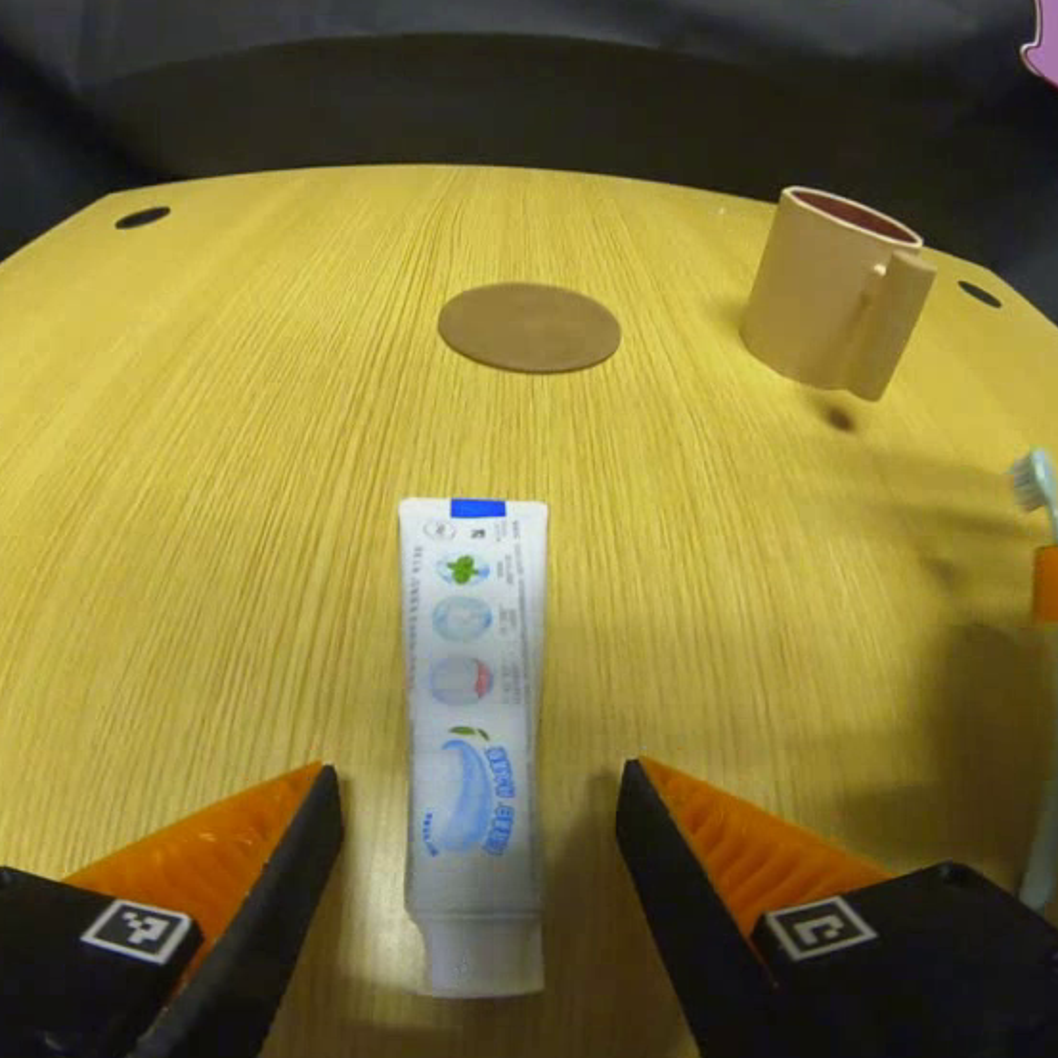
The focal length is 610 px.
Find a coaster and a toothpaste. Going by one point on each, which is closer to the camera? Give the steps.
Coaster: at (527, 328), depth ≈ 27.9 cm
Toothpaste: at (471, 731), depth ≈ 13.4 cm
Compare the depths: 13.4 < 27.9
Closer: toothpaste
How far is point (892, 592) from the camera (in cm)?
19.1
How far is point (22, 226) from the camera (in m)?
0.472
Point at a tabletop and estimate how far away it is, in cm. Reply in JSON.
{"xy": [75, 502], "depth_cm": 19.9}
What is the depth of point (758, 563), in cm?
19.7
